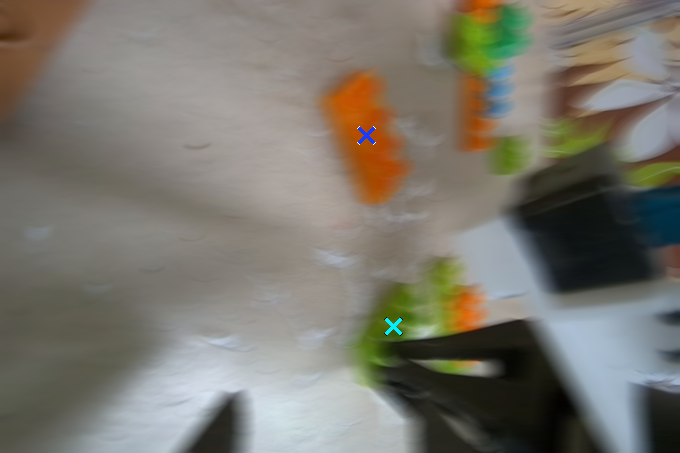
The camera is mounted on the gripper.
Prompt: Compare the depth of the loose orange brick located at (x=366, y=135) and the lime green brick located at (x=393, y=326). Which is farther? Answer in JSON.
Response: {"answer": "lime green brick"}

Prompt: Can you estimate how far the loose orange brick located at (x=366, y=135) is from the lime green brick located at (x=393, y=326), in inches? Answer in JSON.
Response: {"answer_in": 4.3}

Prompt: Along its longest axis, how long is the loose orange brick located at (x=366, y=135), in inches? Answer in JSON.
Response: {"answer_in": 2.5}

